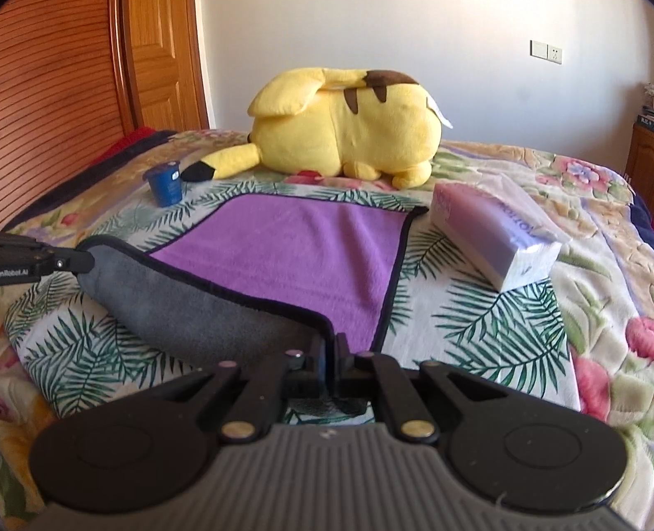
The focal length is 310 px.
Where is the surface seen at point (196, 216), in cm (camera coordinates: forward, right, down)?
(43.7, -20.0, -7.6)

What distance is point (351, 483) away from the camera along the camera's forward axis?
0.137 ft

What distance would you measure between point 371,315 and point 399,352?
0.042 meters

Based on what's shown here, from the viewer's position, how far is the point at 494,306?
26.1 centimetres

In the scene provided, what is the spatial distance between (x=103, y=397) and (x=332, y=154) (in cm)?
52.0

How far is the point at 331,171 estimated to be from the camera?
22.36 inches

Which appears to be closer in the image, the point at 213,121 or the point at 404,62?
the point at 404,62

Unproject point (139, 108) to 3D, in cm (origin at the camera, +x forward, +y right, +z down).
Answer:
(75.5, -60.4, -50.8)

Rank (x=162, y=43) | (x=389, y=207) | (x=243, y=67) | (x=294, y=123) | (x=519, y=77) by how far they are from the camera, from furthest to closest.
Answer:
1. (x=243, y=67)
2. (x=162, y=43)
3. (x=519, y=77)
4. (x=294, y=123)
5. (x=389, y=207)

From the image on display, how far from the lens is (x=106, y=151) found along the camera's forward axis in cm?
70.6

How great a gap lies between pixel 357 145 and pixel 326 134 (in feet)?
0.200

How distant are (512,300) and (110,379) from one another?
38.3cm

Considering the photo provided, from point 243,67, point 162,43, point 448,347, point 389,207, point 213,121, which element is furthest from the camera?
point 213,121

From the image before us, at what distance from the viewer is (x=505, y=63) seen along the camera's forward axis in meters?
1.013

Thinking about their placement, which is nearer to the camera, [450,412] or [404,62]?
[450,412]

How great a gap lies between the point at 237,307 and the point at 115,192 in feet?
2.005

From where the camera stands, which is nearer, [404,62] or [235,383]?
[235,383]

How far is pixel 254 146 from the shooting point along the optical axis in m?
0.570

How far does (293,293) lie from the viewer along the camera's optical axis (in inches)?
11.13

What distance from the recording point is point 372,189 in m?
0.533

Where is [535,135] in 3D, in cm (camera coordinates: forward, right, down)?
(115.2, 102.6, -64.6)

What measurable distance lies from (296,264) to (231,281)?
0.230 ft

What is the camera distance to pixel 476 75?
1.113 meters
